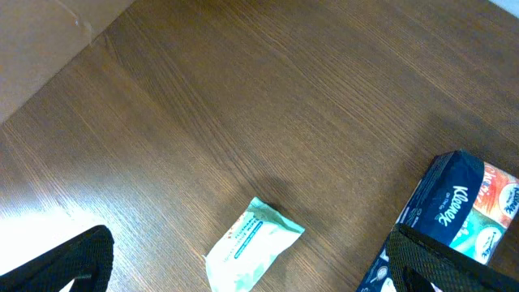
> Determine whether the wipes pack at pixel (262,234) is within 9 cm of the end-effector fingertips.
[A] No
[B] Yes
A
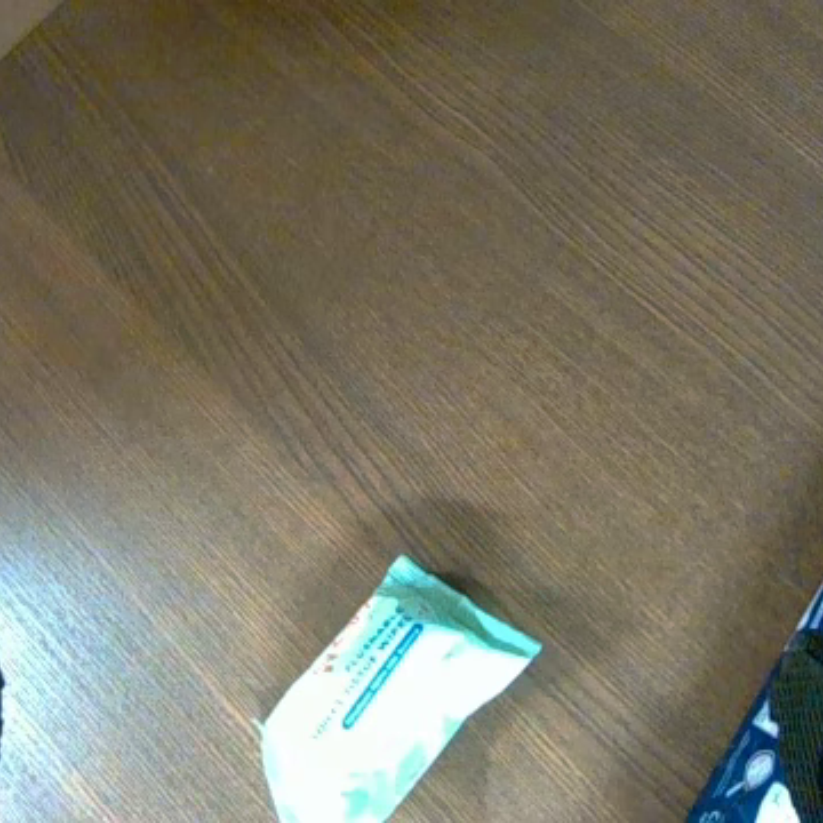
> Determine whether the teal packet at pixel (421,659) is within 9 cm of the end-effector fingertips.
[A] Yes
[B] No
B
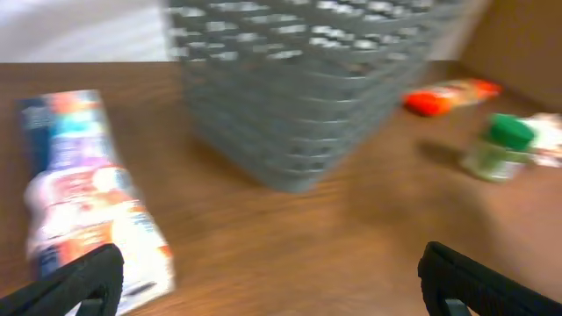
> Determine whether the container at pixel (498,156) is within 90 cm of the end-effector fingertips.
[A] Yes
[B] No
A
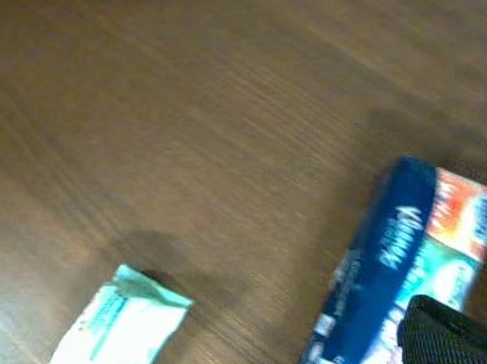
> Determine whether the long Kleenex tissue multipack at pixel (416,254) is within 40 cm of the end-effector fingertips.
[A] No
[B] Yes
B
